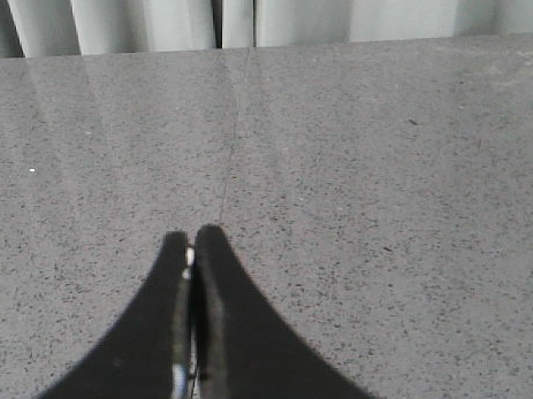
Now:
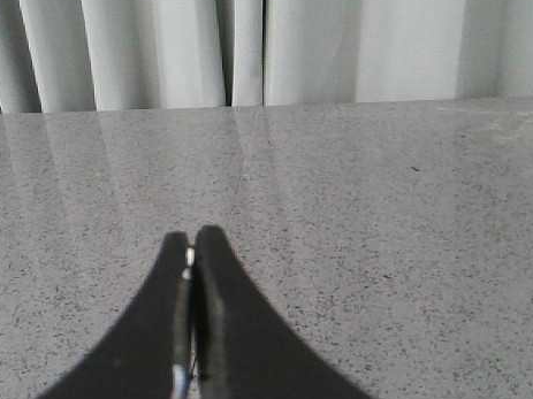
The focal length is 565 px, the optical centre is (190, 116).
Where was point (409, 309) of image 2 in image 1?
[410, 286]
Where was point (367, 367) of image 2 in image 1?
[370, 351]
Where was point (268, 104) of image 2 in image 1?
[260, 45]
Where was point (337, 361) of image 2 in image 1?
[341, 345]
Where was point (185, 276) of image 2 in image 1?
on the gripper
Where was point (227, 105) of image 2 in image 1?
[217, 46]
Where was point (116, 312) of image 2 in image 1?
[117, 294]
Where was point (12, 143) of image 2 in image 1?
out of view
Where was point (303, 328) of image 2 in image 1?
[305, 308]
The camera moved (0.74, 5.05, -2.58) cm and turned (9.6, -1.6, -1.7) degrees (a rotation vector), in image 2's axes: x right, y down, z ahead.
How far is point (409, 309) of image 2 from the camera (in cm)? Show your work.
In image 1: (410, 286)
Lens distortion: small
Corrected for the turn = (410, 286) rotated by (-9.6, 1.6, 1.7) degrees = (438, 406)
Disparity in y = 406 − 309 = 97 px
Pixels from centre = 406 − 116 = 290 px
Depth = (focal length × move down − pixels from centre × move ahead) / disparity = (565 × 5.05 − 290 × (-2.58)) / 97 = (2853.25 − (-748.2)) / 97 = 3601.45 / 97 = 37.1 cm
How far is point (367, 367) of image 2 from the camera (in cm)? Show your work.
In image 1: (370, 351)
Lens distortion: small
Corrected for the turn = (370, 351) rotated by (-9.6, 1.6, 1.7) degrees = (396, 481)
Disparity in y = 481 − 367 = 114 px
Pixels from centre = 481 − 116 = 365 px
Depth = (focal length × move down − pixels from centre × move ahead) / disparity = (565 × 5.05 − 365 × (-2.58)) / 114 = (2853.25 − (-941.7)) / 114 = 3794.95 / 114 = 33.3 cm
